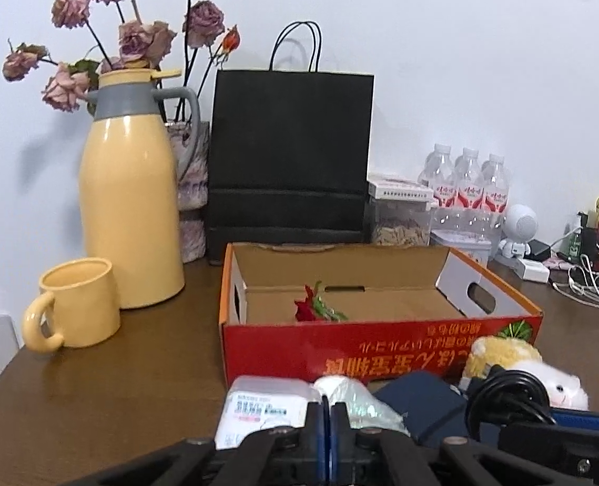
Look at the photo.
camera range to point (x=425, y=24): 0.658 metres
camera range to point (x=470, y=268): 0.500 metres
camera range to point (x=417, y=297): 0.545 metres
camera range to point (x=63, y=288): 0.363 metres
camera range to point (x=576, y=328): 0.472 metres
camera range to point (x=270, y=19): 0.645 metres
